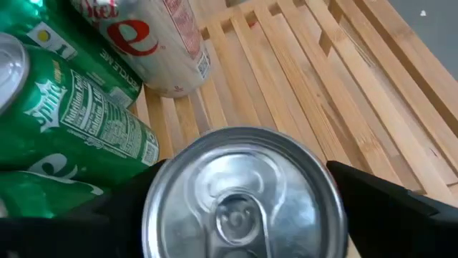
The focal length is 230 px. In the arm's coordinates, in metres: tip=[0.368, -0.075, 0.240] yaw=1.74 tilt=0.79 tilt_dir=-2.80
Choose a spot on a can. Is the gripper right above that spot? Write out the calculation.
Can: at (240, 193)
Going straight down, the gripper lands at: (255, 168)
Offset right in the image ≈ -0.002 m
Offset up in the image ≈ -0.017 m
Image right, in the arm's axes = (cos(yaw), sin(yaw)) = (cos(1.74), sin(1.74)) = (-0.168, 0.986)
Image up, in the arm's axes = (-sin(yaw), cos(yaw)) = (-0.986, -0.168)
Move = offset right × image right + offset up × image up = -0.002 × (-0.168, 0.986) + (-0.017) × (-0.986, -0.168) = (0.017, 0.001) m
Goal = tip + move = (0.368, -0.075) + (0.017, 0.001) = (0.385, -0.074) m
Distance to move = √(0.017² + 0.001²) = 0.017 m
Lined up (within 0.02 m)? 0.017 < 0.02, so yes
